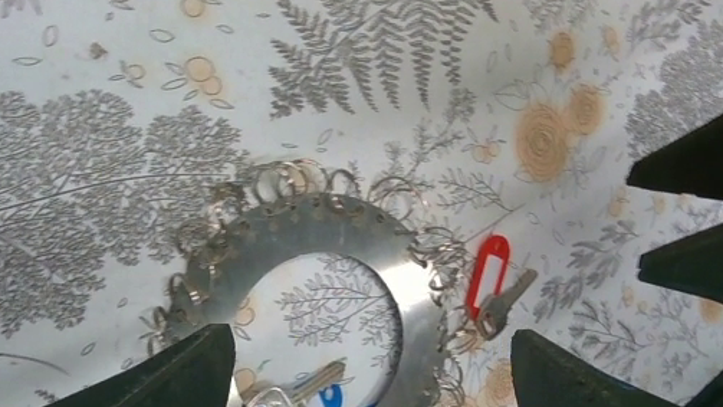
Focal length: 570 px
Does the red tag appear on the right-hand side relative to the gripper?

yes

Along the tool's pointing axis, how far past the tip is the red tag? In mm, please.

128mm

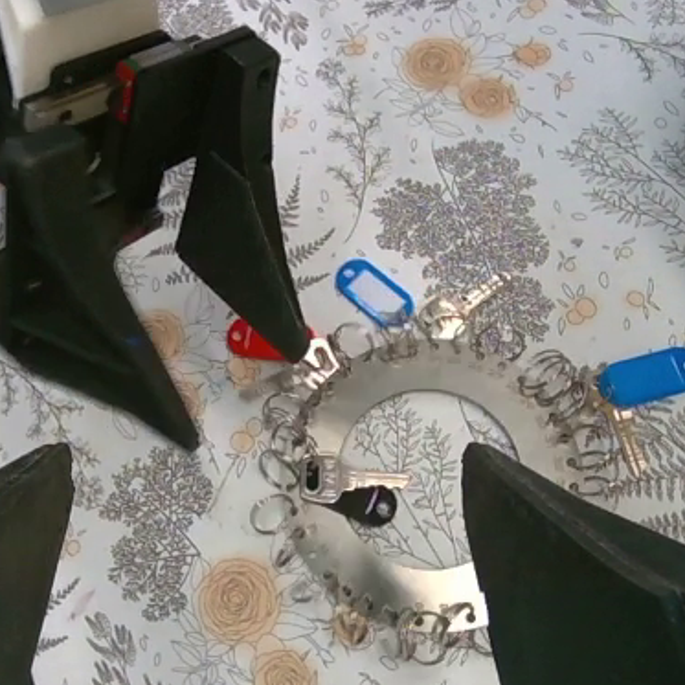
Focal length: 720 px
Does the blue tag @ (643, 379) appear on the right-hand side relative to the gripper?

yes

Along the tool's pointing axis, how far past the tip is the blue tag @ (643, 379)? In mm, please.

132mm

